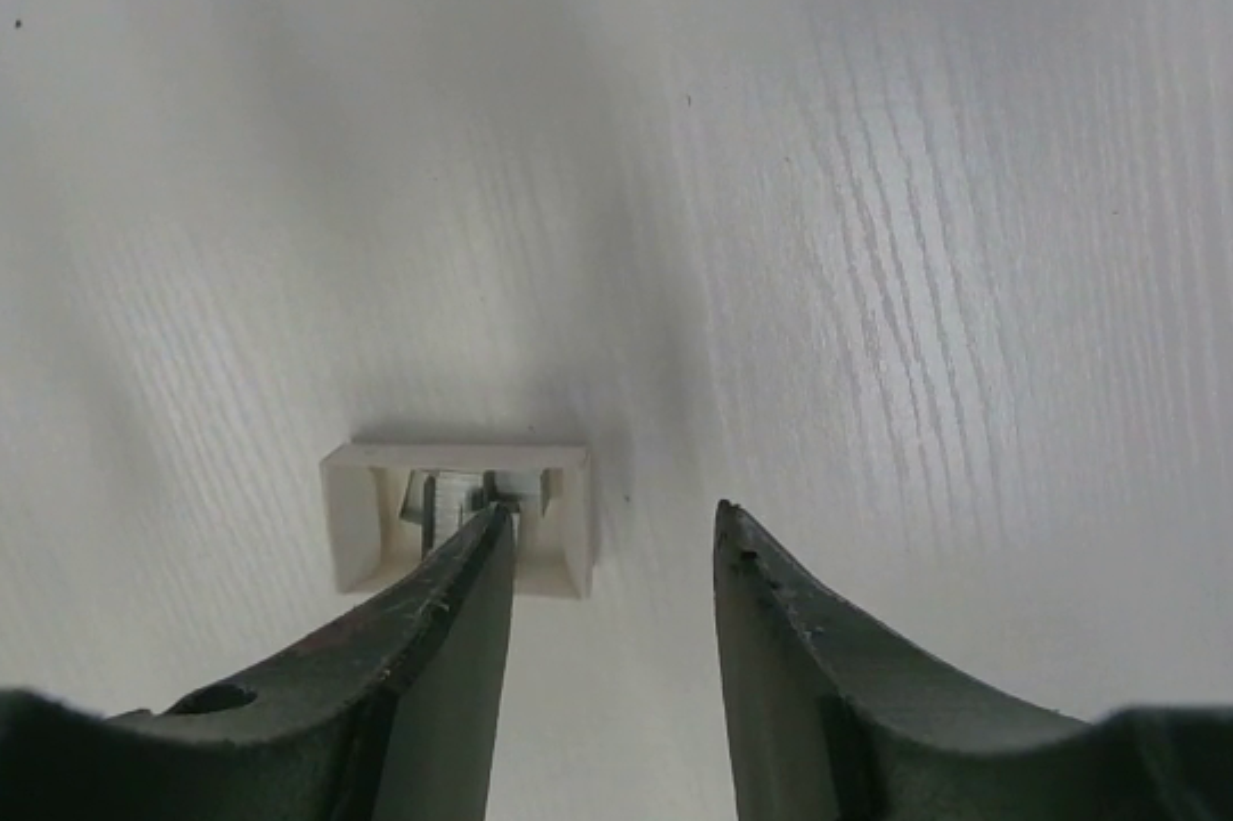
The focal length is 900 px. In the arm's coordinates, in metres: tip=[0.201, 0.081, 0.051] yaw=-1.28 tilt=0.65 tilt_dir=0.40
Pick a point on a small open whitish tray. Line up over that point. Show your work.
Small open whitish tray: at (361, 514)
Going straight down, the gripper lands at: (632, 455)
Offset right in the image ≈ -0.057 m
Offset up in the image ≈ -0.013 m
Image right, in the arm's axes = (cos(yaw), sin(yaw)) = (cos(-1.28), sin(-1.28)) = (0.287, -0.958)
Image up, in the arm's axes = (-sin(yaw), cos(yaw)) = (0.958, 0.287)
Move = offset right × image right + offset up × image up = -0.057 × (0.287, -0.958) + (-0.013) × (0.958, 0.287) = (-0.029, 0.051) m
Target = tip + move = (0.201, 0.081) + (-0.029, 0.051) = (0.172, 0.132) m
Length of the move = √((-0.029)² + 0.051²) = 0.059 m
Already lined up (within 0.02 m)? 0.059 ≥ 0.02, so no
